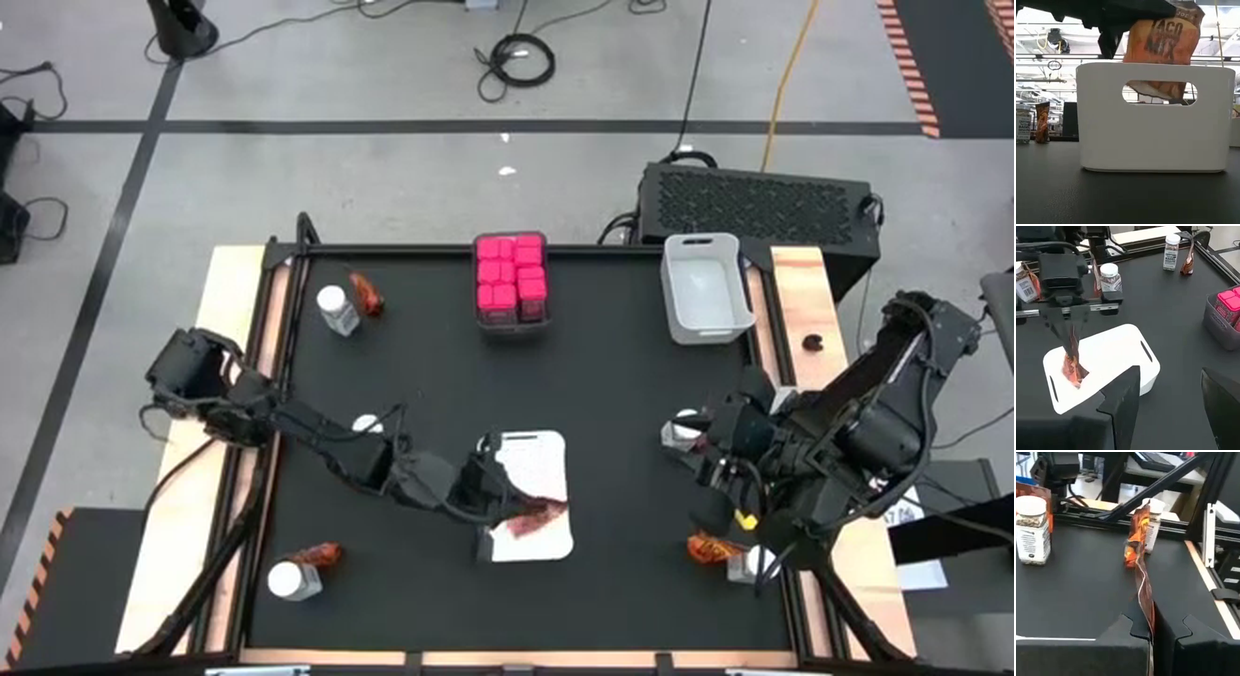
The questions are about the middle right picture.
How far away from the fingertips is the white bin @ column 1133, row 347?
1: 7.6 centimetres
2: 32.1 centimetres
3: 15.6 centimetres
2
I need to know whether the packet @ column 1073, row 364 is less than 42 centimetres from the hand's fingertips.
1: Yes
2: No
1
